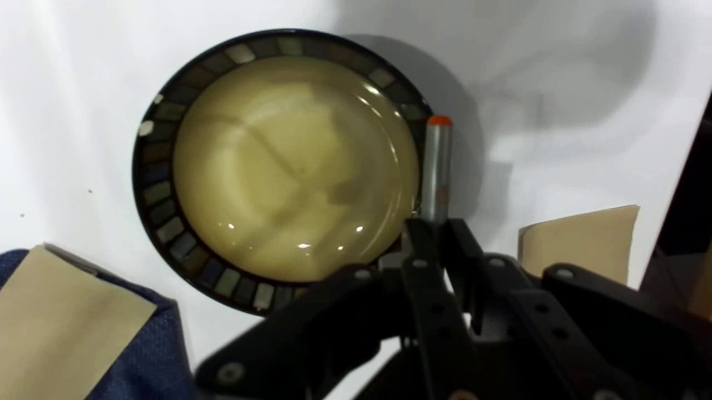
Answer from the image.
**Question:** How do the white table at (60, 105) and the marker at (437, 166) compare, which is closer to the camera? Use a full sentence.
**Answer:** In the comparison between the white table at (60, 105) and the marker at (437, 166), the closer to the camera is the marker.

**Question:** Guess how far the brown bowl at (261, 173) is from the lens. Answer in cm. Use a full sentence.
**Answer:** The estimated depth of the brown bowl at (261, 173) from the camera is 30.3 cm.

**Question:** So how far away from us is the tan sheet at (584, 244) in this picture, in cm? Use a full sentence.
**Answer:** Measured from the camera, the tan sheet at (584, 244) is 36.4 cm away.

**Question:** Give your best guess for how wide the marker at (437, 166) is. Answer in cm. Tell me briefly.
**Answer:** The marker at (437, 166) is roughly 1.1 cm across.

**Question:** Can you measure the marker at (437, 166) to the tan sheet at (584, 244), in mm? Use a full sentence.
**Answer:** The Euclidean distance from the marker at (437, 166) to the tan sheet at (584, 244) measures 272 mm.

